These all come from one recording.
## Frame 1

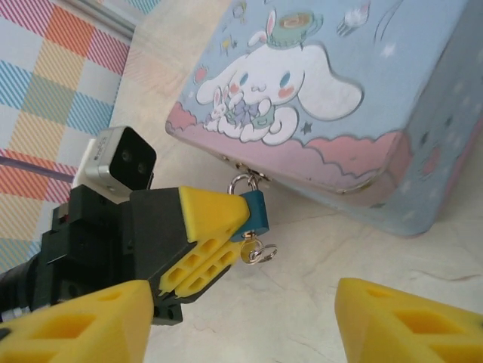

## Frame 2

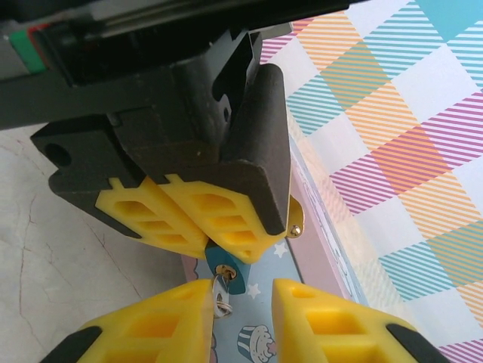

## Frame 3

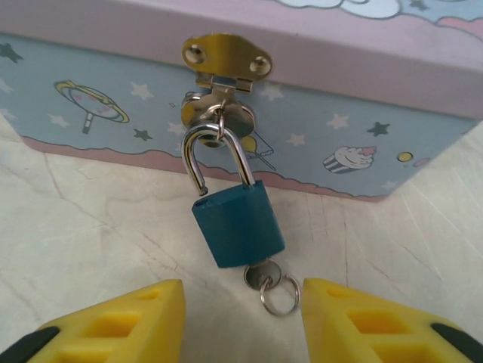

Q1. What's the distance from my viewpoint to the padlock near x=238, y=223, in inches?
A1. 3.7 in

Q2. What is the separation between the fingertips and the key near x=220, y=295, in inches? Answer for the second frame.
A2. 0.5 in

